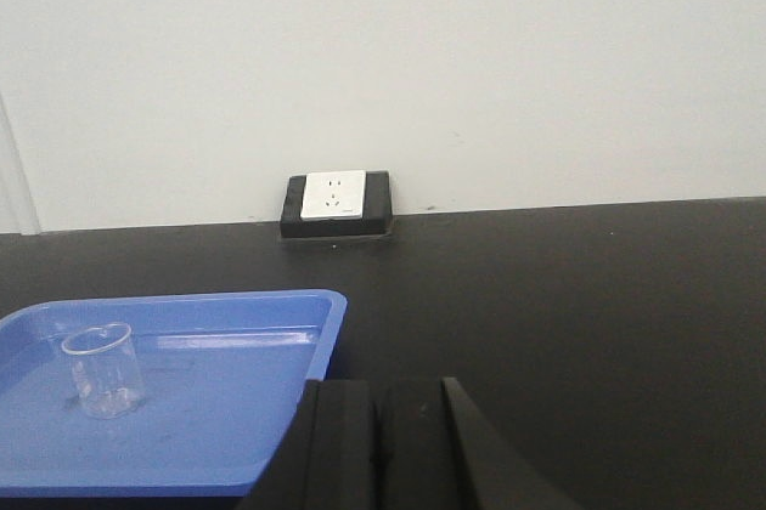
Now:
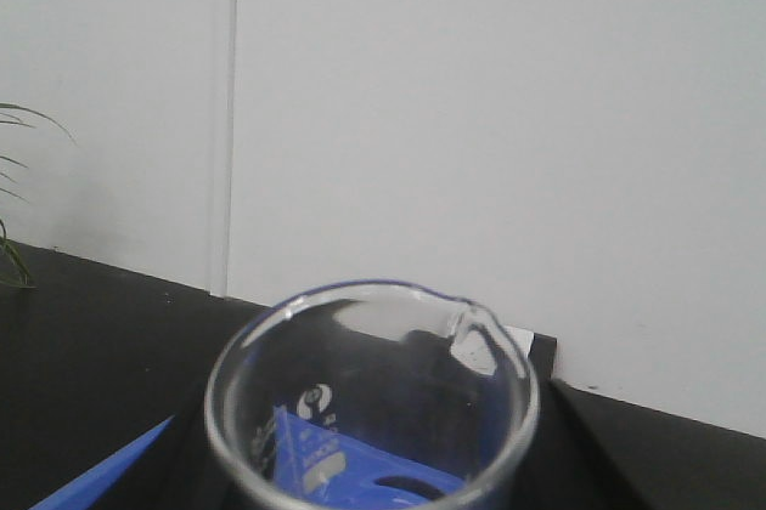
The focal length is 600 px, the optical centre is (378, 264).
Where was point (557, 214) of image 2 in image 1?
[353, 44]
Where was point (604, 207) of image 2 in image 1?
[394, 24]
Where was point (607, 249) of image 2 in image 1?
[408, 68]
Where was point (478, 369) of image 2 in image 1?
moved
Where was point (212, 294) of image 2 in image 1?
[24, 234]
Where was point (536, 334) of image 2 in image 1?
[368, 172]
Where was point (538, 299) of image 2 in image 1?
[359, 137]
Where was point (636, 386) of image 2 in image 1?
[467, 194]
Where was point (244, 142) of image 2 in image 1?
[2, 52]
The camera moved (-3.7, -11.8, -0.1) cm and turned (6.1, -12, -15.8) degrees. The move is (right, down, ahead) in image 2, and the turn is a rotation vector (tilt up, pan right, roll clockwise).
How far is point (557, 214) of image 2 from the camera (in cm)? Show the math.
Same point in image 1: (353, 44)
Lens distortion: small
Corrected for the turn = (353, 44) rotated by (-6.1, 12, 15.8) degrees = (529, 128)
Parallax in y = 128 - 214 = -86 px
Pixels from centre = 128 - 264 = -136 px
Depth = (focal length * move down - pixels from centre * move ahead) / parallax = (600 * (-11.8) - (-136) * (-0.1)) / (-86) = (-7080 - 13.6) / (-86) = -7093.6 / (-86) = 82.5 cm
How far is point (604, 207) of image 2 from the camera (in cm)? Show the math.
Same point in image 1: (394, 24)
Lens distortion: small
Corrected for the turn = (394, 24) rotated by (-6.1, 12, 15.8) degrees = (575, 118)
Parallax in y = 118 - 207 = -89 px
Pixels from centre = 118 - 264 = -146 px
Depth = (focal length * move down - pixels from centre * move ahead) / parallax = (600 * (-11.8) - (-146) * (-0.1)) / (-89) = (-7080 - 14.6) / (-89) = -7094.6 / (-89) = 79.7 cm
